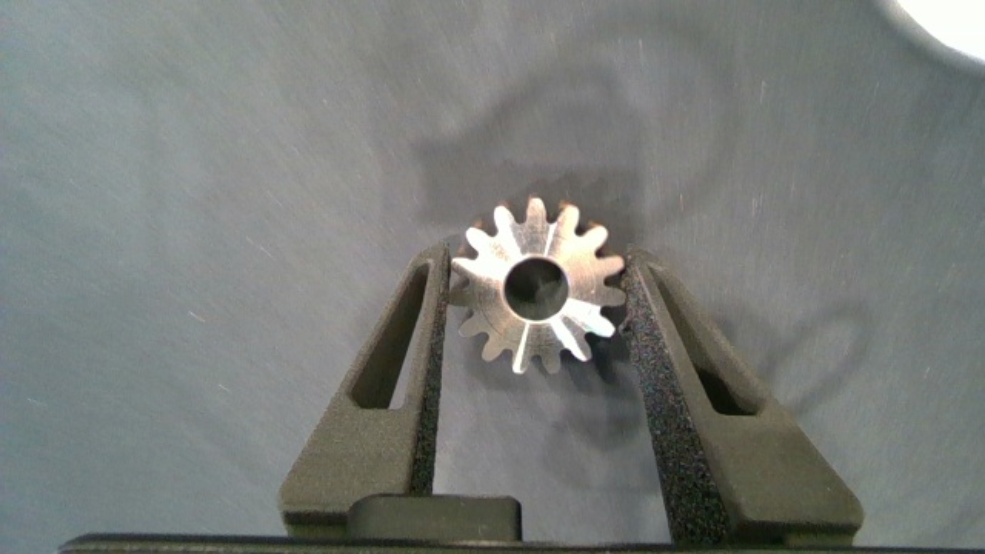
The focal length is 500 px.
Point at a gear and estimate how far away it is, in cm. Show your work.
Position in the image: (534, 294)
Edges: (538, 199), (538, 357)
Apparent size = 357 - 199 = 158 px
Actual size ≈ 4.1 cm
Depth = focal length * actual size / apparent size = 500 * 4.1 / 158 = 13.0 cm
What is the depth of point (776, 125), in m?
0.133
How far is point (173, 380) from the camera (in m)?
0.156
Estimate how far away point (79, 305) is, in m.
0.151
